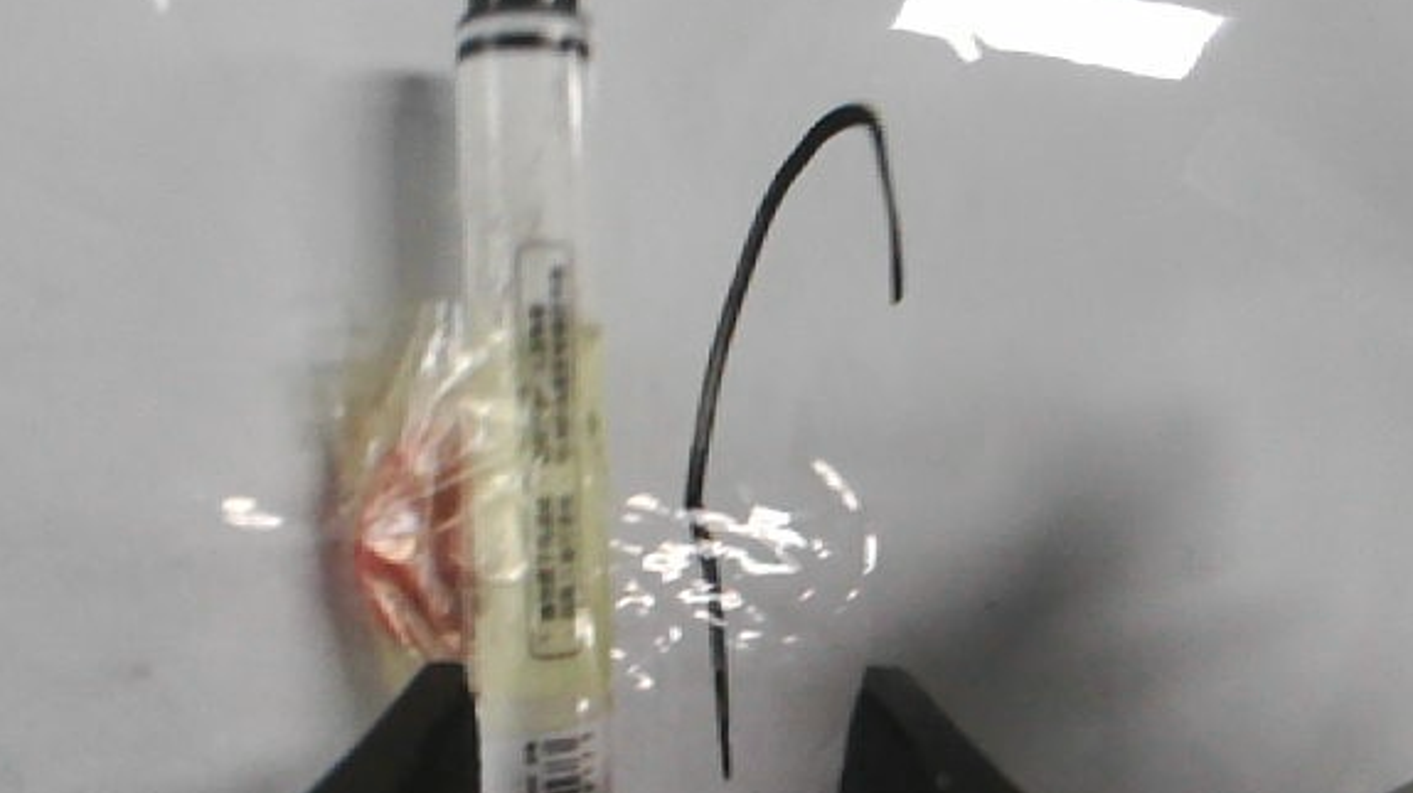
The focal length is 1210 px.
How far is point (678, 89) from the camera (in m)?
0.16
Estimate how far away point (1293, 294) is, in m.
0.26
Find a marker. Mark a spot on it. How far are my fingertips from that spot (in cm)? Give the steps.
Where the fingertips would meet: at (666, 751), depth: about 11.6 cm
Marker: at (530, 407), depth: about 11.7 cm
Ahead = object depth - fingertip depth = 11.7 - 11.6 = 0.1 cm
Right of the fingertips: about -1.3 cm
Down from the fingertips: about -3.3 cm
Straight-line distance = sqrt(ahead^2 + right^2 + down^2) = sqrt(0.1^2 + (-1.3)^2 + (-3.3)^2) = 3.5 cm
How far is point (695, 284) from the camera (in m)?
0.16
